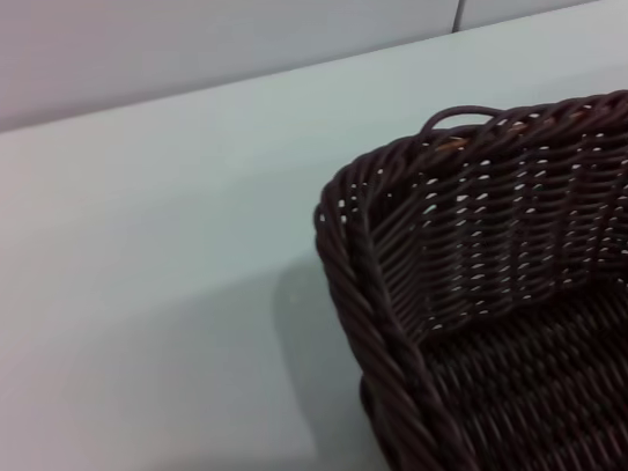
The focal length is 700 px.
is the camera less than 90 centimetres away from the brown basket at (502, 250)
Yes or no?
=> yes
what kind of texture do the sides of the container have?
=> The sides have a woven, wicker-like texture with small gaps between the strands.
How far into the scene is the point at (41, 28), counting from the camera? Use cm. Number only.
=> 41.4
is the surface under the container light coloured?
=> Yes, it's whitish.
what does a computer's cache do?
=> It keeps recently or frequently used data somewhere fast so it can be fetched again quickly.
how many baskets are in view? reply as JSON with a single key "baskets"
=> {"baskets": 1}
